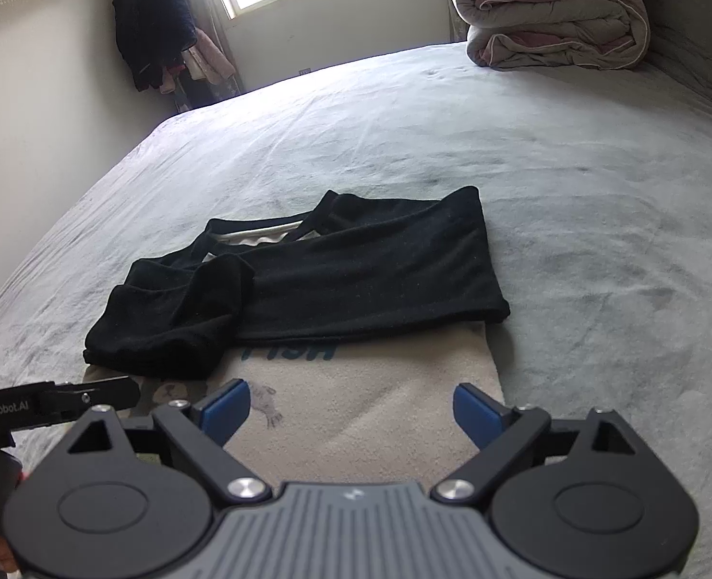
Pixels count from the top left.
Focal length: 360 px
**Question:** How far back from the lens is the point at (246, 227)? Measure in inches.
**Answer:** Approximately 15.4 inches.

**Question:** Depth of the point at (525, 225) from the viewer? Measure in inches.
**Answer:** Approximately 10.9 inches.

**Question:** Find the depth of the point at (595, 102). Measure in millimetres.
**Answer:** Approximately 430 millimetres.

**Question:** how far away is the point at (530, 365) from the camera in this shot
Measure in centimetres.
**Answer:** Approximately 19.0 centimetres.

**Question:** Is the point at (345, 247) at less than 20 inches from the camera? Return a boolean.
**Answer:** True

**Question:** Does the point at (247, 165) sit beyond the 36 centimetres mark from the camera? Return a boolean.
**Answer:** True

